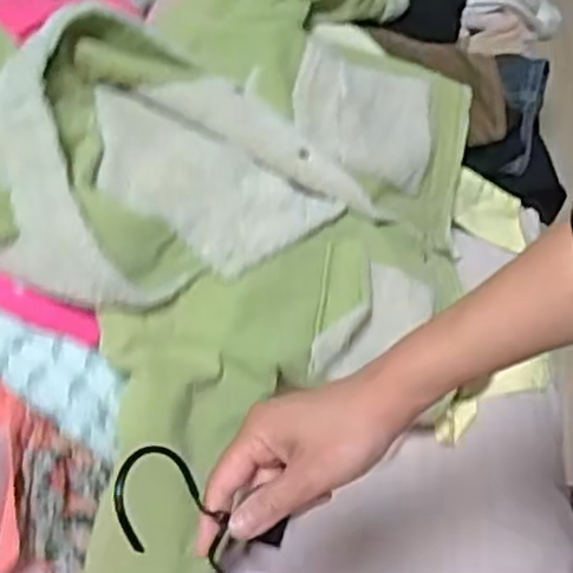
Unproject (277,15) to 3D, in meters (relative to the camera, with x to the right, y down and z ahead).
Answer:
(-0.008, -0.267, 0.804)

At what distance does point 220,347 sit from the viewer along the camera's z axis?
0.682 m

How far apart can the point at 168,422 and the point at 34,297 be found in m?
0.151

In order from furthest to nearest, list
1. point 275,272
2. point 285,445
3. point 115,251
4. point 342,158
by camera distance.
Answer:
point 342,158
point 275,272
point 115,251
point 285,445

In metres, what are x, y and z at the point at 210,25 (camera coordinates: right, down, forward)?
(-0.071, -0.248, 0.775)

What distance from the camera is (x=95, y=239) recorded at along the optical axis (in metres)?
0.627

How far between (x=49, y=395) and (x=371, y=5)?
56.3 cm

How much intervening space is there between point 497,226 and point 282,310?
14.48 inches

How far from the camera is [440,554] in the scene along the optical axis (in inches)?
31.12

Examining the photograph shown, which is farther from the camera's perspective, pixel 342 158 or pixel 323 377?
pixel 342 158

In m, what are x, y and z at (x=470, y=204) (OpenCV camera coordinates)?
(0.217, -0.095, 0.927)

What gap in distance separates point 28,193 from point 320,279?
25.7cm

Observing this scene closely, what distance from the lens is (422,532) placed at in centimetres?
80.0

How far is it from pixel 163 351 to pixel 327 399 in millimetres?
254

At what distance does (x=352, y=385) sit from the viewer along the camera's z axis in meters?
0.443

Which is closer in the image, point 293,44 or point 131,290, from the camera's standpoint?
point 131,290

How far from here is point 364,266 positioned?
74.9 centimetres

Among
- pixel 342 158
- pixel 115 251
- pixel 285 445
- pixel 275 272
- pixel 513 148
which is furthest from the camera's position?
pixel 513 148

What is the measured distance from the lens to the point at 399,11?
93.5cm

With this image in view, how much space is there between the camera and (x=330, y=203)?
2.476 feet

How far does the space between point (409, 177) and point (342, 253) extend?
146 mm

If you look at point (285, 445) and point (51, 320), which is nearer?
point (285, 445)

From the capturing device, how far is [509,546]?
79.4 cm
